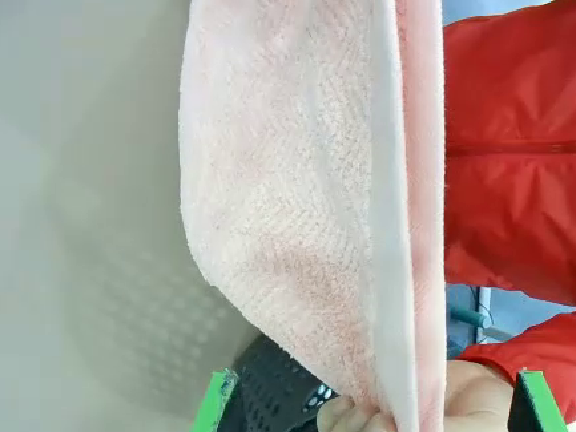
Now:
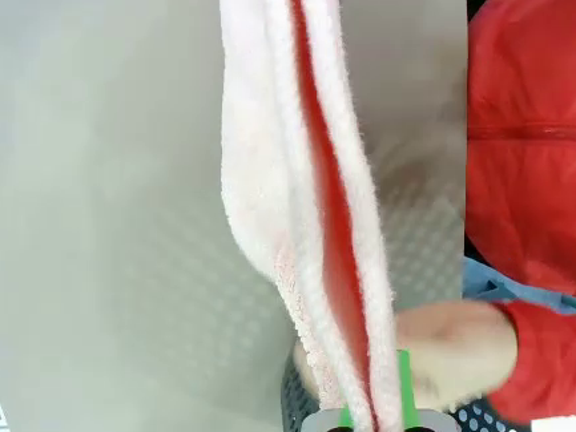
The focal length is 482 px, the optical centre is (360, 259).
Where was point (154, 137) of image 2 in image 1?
[113, 165]
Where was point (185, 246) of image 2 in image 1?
[140, 265]
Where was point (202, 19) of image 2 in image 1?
[157, 59]
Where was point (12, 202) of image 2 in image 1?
out of view
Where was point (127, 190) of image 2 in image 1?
[87, 214]
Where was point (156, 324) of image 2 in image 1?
[113, 340]
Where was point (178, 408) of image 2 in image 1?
[134, 421]
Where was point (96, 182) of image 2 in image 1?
[58, 206]
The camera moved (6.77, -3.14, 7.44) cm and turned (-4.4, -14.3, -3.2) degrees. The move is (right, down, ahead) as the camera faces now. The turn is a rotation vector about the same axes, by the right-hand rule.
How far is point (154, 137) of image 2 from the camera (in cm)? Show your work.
In image 1: (113, 165)
Lens distortion: too large to triangulate
Depth by eye ≈ 44.9 cm
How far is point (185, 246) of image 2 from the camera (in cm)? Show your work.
In image 1: (140, 265)
Lens distortion: too large to triangulate
Depth by eye ≈ 48.7 cm
